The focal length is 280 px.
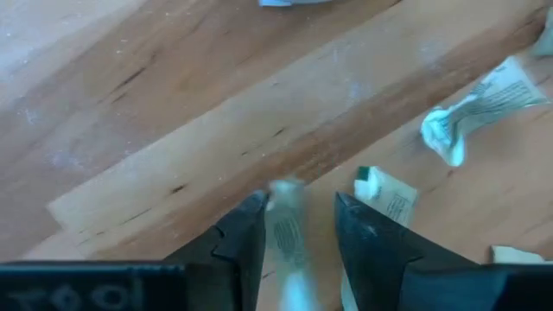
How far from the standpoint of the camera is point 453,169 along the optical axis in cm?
12.3

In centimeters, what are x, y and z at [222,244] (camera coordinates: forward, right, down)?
(6.5, -1.3, 2.0)

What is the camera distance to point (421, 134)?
0.118 metres

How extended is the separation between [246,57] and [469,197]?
0.378 feet

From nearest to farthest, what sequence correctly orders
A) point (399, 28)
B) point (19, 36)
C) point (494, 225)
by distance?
1. point (19, 36)
2. point (399, 28)
3. point (494, 225)

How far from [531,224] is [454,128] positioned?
7.4 centimetres

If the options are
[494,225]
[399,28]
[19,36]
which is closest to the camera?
[19,36]

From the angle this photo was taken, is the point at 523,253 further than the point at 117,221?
Yes

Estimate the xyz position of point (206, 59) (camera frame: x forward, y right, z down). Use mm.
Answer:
(99, -26, -35)

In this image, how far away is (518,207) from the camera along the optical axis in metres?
0.132

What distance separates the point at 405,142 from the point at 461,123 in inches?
0.85

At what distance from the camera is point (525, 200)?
13.2cm

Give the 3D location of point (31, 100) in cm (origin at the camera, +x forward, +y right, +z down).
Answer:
(9.1, -8.2, -1.9)

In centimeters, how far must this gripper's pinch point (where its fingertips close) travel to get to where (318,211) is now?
0.8

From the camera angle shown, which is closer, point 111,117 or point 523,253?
point 111,117

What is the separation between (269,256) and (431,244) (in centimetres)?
6.4

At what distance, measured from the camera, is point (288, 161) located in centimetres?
10.9

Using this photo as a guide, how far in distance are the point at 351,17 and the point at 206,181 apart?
8.3 centimetres

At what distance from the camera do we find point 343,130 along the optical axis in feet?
0.366

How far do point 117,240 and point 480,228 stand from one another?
156mm

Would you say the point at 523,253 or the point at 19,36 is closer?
the point at 19,36

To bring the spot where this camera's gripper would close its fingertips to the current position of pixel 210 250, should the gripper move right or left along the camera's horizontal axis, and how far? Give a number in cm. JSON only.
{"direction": "left", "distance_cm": 2.5}

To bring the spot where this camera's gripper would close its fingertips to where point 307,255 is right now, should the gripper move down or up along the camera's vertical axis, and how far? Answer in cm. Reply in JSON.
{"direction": "down", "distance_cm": 2.1}

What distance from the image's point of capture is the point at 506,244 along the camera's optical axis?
133 millimetres

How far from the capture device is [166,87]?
98mm

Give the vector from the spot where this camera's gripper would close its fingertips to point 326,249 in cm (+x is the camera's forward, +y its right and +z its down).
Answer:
(0.7, 1.0, 1.9)

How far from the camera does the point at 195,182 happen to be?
104 millimetres
